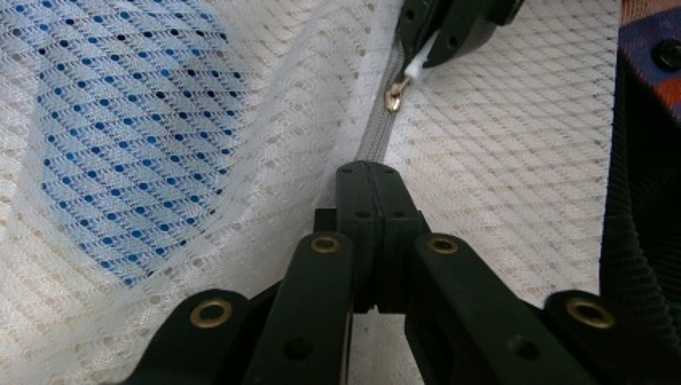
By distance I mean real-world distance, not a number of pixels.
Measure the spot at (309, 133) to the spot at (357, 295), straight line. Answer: About 5 centimeters apart.
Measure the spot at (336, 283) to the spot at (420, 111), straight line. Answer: About 8 centimeters apart.
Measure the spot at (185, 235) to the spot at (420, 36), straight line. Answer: About 9 centimeters apart.
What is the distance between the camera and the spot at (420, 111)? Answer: The depth is 12 centimeters.
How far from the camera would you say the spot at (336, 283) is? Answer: That's 6 centimeters.
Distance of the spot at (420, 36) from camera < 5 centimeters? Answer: Nope.
